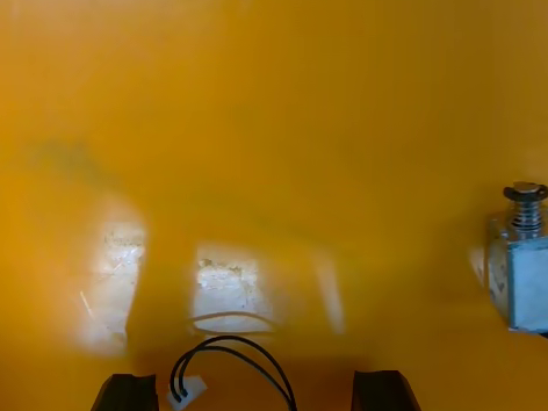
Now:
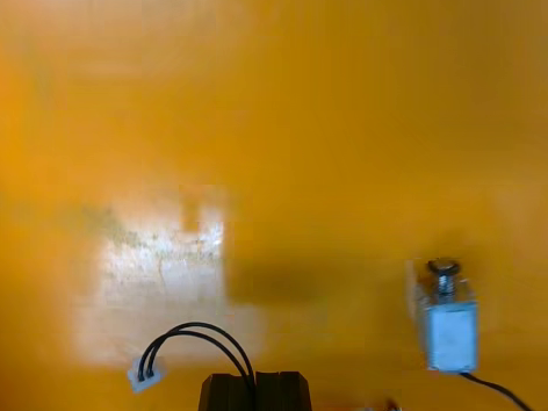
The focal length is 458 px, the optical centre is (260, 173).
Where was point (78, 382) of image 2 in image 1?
[67, 375]
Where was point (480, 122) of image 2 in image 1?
out of view
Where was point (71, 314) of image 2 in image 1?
[50, 288]
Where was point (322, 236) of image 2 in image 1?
[364, 161]
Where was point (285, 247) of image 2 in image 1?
[316, 181]
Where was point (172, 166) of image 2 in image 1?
[163, 75]
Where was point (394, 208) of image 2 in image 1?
[458, 116]
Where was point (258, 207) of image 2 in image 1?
[280, 125]
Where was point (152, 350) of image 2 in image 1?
moved
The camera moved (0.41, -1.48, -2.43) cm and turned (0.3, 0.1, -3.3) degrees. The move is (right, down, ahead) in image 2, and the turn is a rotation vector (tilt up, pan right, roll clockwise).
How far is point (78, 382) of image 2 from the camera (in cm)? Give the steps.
Match in image 1: (67, 375)
Lens distortion: small
With the camera's turn undone = (67, 375) rotated by (-0.3, -0.1, 3.3) degrees = (54, 367)
Shift in x = 54 - 78 = -24 px
Pixels from centre = 54 - 260 = -206 px
Depth = (focal length * move right - pixels from centre * move ahead) / shift = (458 * 0.41 - (-206) * (-2.43)) / (-24) = (187.78 - 500.58) / (-24) = -312.8 / (-24) = 13.0 cm
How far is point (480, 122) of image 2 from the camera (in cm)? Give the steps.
Match in image 1: out of view, so can't triangulate
Estimated depth: about 9.0 cm
